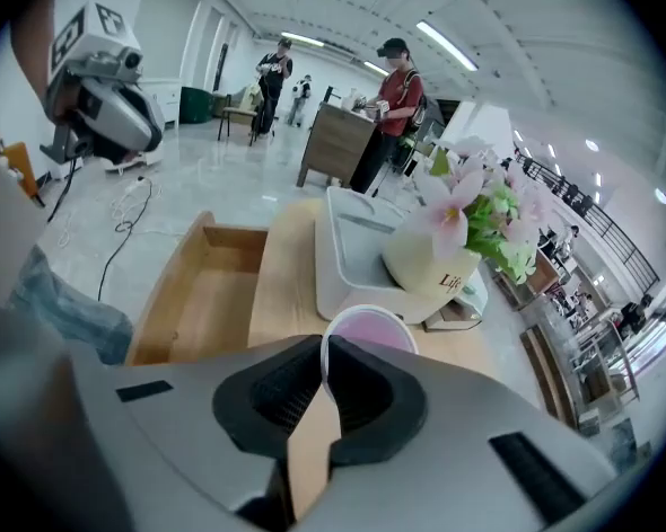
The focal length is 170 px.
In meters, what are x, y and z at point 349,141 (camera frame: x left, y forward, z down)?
(-0.142, 1.190, -1.017)

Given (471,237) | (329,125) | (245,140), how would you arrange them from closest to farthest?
(471,237) → (329,125) → (245,140)

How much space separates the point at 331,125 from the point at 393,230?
1.294 metres

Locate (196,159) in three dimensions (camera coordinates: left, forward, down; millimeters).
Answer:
(1333, 1204, -1019)

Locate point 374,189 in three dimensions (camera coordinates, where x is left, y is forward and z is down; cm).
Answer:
(-58.4, 222.2, -105.9)

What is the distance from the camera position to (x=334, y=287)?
20.3cm

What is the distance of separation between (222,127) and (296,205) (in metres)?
3.348

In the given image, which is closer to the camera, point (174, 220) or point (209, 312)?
point (209, 312)

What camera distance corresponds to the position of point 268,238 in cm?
30.0

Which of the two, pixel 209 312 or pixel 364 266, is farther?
pixel 209 312

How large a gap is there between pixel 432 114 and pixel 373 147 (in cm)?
498.4

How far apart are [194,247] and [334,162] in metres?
1.362

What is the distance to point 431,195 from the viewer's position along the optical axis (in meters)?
0.126

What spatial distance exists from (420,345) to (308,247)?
268 millimetres

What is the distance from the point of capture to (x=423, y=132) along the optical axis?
3849 millimetres

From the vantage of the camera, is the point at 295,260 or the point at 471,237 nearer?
the point at 471,237

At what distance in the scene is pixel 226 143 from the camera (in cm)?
168.4

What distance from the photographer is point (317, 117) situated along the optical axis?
104.4 centimetres

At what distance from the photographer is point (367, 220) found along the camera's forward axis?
293 millimetres

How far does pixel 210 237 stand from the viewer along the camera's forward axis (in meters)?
0.359

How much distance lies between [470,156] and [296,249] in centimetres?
29.2

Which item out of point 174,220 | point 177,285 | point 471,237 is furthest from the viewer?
point 174,220

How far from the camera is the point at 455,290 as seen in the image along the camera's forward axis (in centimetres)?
19.4
